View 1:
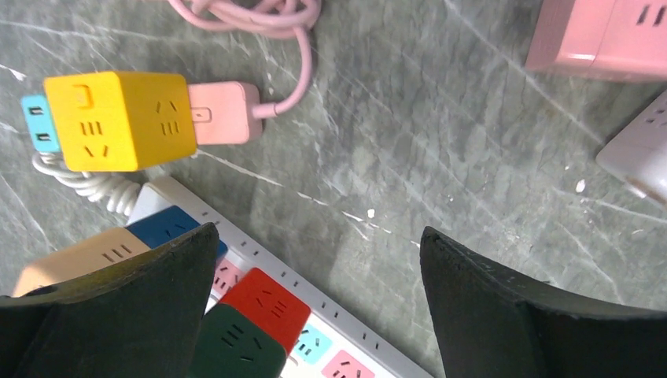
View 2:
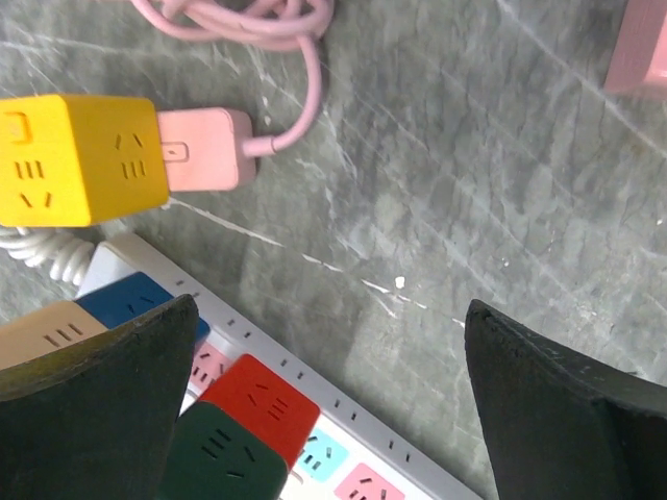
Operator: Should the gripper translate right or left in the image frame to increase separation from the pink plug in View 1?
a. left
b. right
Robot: b
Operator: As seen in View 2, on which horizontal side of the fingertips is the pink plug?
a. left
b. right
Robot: a
